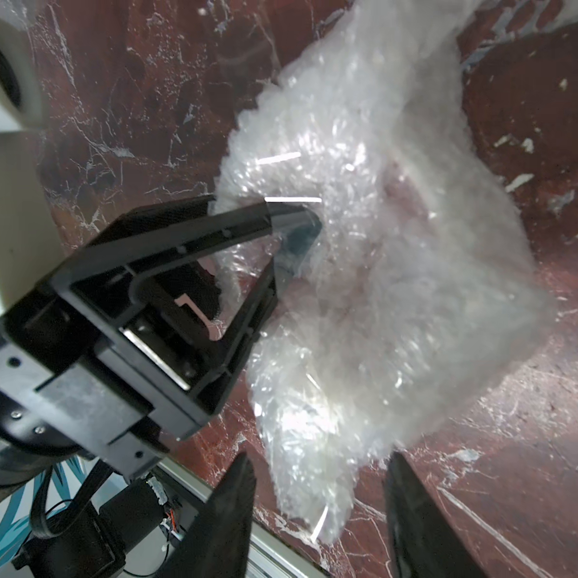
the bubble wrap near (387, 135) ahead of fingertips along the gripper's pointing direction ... 19 mm
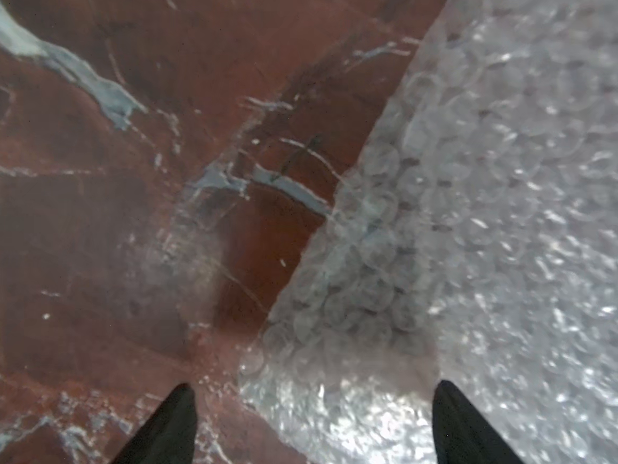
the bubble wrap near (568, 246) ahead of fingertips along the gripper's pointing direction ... 19 mm
